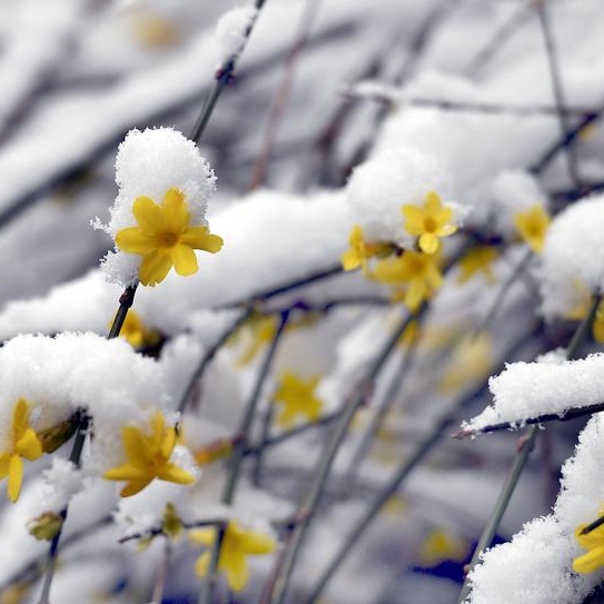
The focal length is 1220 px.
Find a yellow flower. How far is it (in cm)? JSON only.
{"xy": [166, 238], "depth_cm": 29.5}
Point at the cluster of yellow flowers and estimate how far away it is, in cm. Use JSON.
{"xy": [428, 247], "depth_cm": 34.1}
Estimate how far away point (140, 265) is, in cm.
29.3
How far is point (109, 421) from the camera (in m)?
0.302
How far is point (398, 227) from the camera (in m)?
0.360
